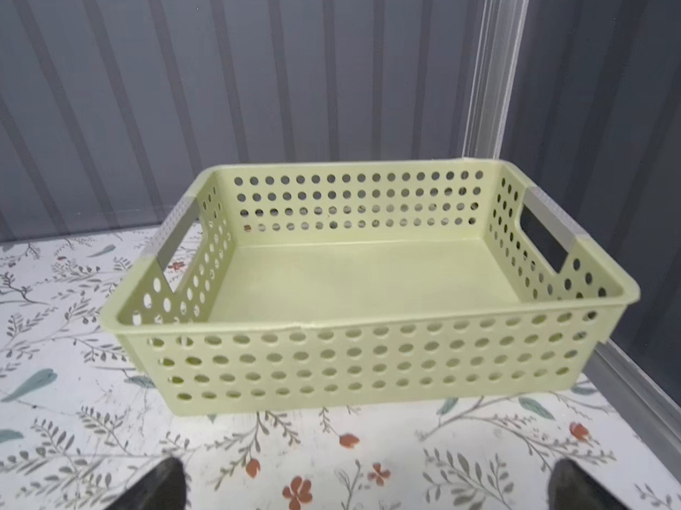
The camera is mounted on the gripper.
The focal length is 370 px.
Work out how far left or right the empty green basket at (374, 363) is from the claw. Tell me briefly.
From here, 0.5 cm to the right.

Work out how far the empty green basket at (374, 363) is from the camera's viewpoint. Answer in a sentence.
It's about 21.4 cm away.

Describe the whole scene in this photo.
An empty pale green plastic basket with holes in its sides and grey handles sits on a white surface printed with leaves and reddish flowers. Behind it and to the right are grey panels with darker vertical stripes, meeting at a light metallic-looking corner post. Two dark, blurry gripper tips show at the bottom edge.

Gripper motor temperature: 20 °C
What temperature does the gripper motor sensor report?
20 °C

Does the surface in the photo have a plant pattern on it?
Yes, leaves and flowers.

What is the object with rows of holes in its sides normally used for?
Storing or carrying small items.

